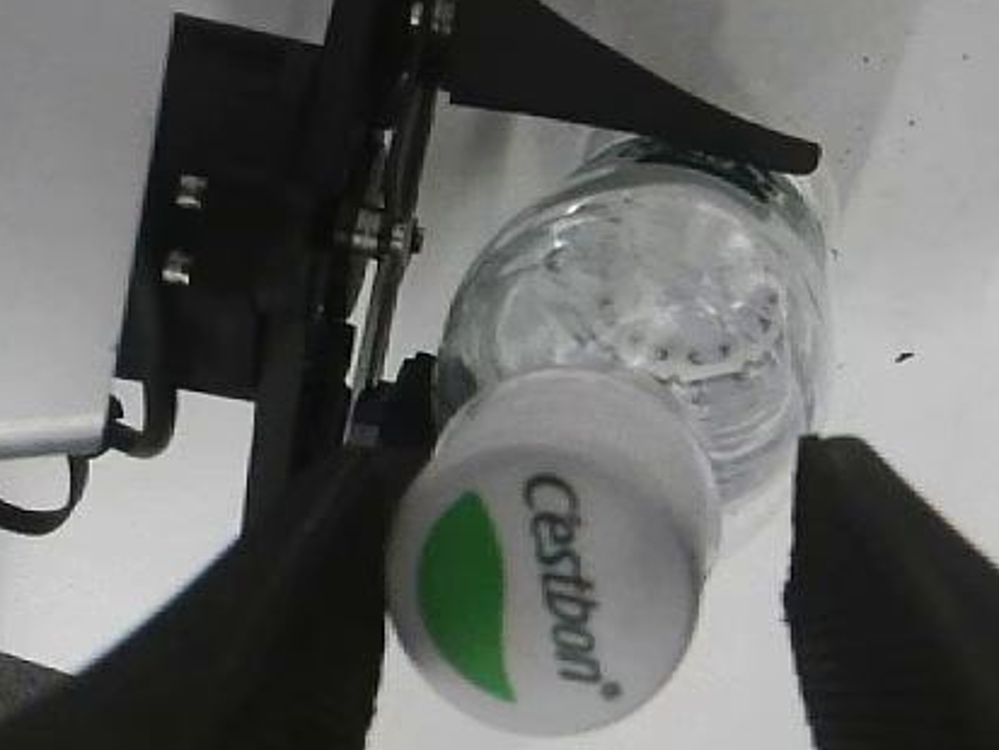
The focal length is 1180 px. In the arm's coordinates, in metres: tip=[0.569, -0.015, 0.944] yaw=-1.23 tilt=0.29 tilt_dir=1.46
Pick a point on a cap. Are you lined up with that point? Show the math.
Cap: pixel (543, 579)
Where the gripper would land: (590, 528)
Error right in the image ≈ 0.000 m
Error up in the image ≈ 0.004 m
Image right, in the arm's axes = (cos(yaw), sin(yaw)) = (cos(-1.23), sin(-1.23)) = (0.334, -0.942)
Image up, in the arm's axes = (-sin(yaw), cos(yaw)) = (0.942, 0.334)
Move = error right * image right + error up * image up = 0.000 * (0.334, -0.942) + 0.004 * (0.942, 0.334) = (0.004, 0.001) m
New position = tip + move = (0.569, -0.015) + (0.004, 0.001) = (0.573, -0.014) m
Distance to move = sqrt(0.004^2 + 0.001^2) = 0.004 m
Lined up (within 0.02 m)? 0.004 < 0.02, so yes
